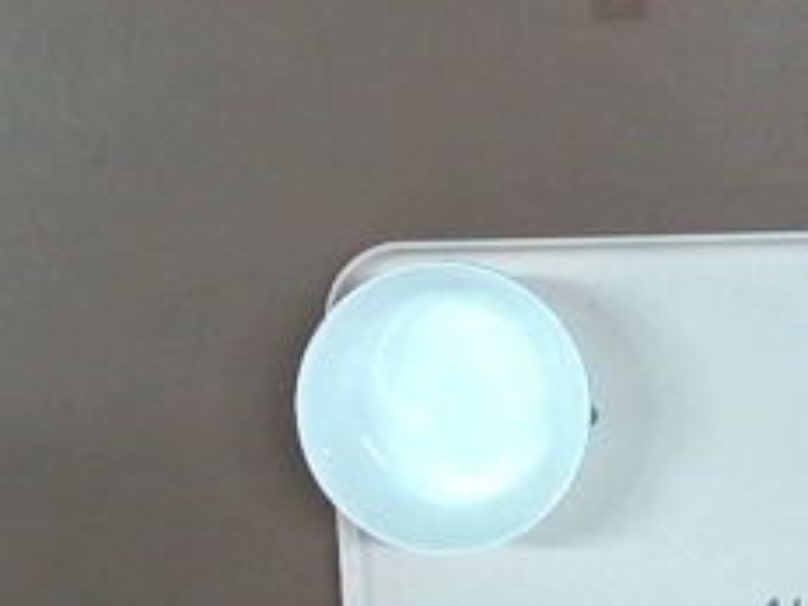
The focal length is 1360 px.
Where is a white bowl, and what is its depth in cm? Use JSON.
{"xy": [442, 411], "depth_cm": 58.8}
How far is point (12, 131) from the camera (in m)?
0.58
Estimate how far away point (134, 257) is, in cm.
59.3
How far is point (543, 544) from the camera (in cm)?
61.6
